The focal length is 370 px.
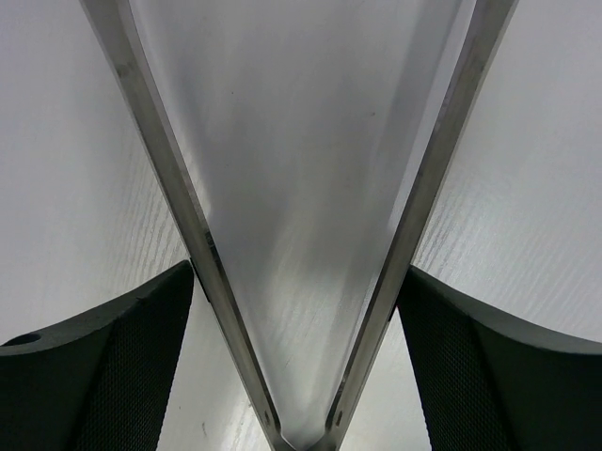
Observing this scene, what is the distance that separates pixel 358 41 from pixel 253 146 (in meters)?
0.051

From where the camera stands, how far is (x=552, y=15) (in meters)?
0.121

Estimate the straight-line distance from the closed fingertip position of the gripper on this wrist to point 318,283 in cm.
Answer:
1.2

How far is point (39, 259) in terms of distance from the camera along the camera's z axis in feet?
0.495

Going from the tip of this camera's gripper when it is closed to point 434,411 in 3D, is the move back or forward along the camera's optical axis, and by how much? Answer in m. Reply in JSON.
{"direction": "back", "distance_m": 0.040}

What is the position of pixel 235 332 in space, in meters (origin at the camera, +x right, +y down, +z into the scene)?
(-0.029, 0.046, 0.162)

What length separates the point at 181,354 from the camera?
0.546 feet

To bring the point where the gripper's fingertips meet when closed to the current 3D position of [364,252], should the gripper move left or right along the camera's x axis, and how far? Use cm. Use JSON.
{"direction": "right", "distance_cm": 2.9}

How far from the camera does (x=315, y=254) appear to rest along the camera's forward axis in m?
0.150

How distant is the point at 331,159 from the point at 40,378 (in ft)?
0.349

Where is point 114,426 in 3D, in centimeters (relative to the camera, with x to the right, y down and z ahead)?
(-4.4, 4.6, 8.5)

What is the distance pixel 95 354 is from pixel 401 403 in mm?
146

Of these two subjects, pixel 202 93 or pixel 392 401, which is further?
pixel 392 401

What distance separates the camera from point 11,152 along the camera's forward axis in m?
0.136

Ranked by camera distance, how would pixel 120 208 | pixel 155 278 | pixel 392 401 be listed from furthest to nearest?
1. pixel 392 401
2. pixel 120 208
3. pixel 155 278

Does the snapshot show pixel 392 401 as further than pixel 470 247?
Yes

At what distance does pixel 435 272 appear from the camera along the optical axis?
15.2 cm

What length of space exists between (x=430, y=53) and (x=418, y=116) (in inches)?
0.82

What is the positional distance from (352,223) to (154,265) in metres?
0.082

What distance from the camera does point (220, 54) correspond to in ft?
0.411

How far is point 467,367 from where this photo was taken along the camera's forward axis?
3.50 inches

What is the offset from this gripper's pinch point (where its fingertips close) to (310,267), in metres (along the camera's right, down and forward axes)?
(0.007, -0.002, 0.002)

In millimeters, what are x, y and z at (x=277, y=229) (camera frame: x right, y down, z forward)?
(-9, 1, 146)

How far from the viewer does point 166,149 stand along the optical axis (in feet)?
0.445

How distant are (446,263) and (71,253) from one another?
15.4cm

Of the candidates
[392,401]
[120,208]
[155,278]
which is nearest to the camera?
[155,278]
